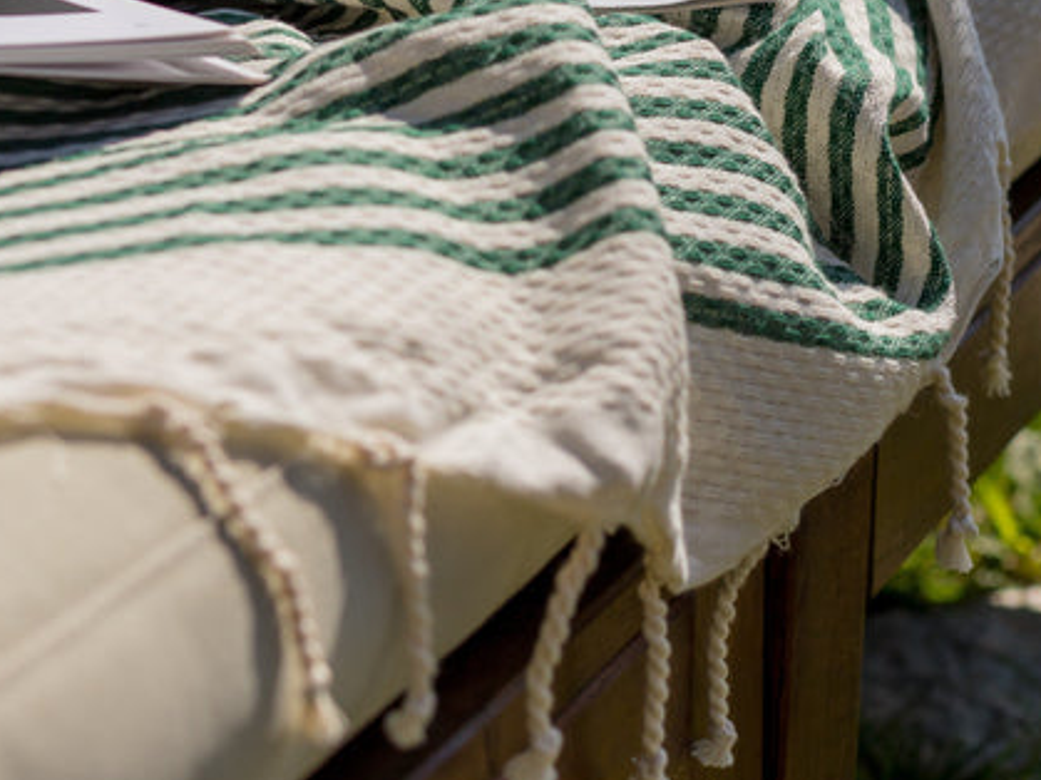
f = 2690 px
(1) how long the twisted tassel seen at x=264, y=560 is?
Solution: 9.1cm.
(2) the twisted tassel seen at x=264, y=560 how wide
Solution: 1.0cm.
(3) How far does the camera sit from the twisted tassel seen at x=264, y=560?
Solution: 67.2cm.
